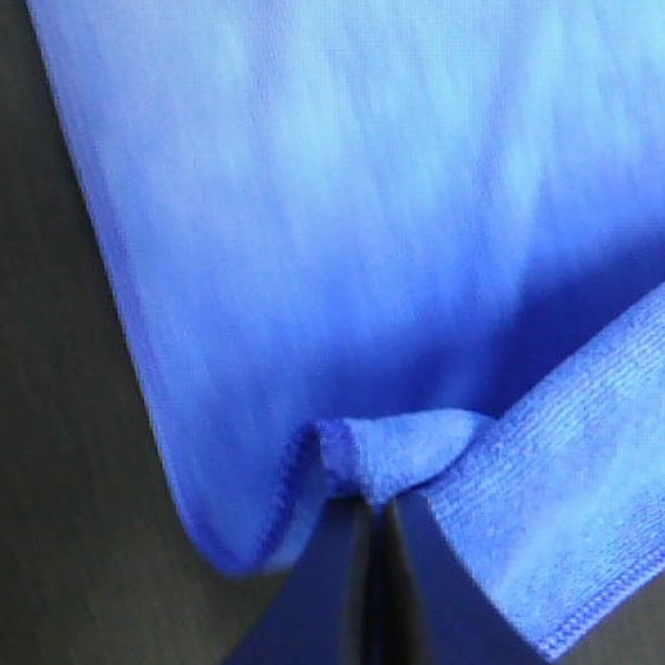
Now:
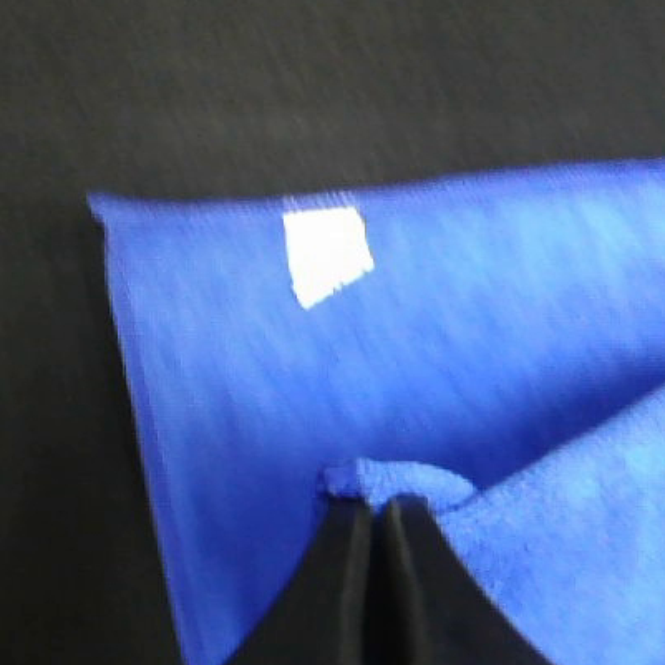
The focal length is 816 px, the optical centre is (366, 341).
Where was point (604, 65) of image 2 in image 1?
out of view
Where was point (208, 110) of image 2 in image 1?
out of view
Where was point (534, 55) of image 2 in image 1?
out of view
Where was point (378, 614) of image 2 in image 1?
on the gripper
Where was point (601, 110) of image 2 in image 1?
out of view
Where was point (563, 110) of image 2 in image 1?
out of view
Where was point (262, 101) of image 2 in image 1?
out of view
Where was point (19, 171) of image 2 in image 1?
out of view
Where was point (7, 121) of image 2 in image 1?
out of view
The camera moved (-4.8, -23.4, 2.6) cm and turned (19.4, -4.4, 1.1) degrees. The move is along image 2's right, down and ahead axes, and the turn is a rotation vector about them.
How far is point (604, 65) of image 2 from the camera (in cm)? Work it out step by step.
Match in image 1: out of view, so can't triangulate
Estimated depth ≈ 32.0 cm
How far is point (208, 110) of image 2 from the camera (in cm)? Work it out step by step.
Match in image 1: out of view, so can't triangulate
Estimated depth ≈ 23.9 cm
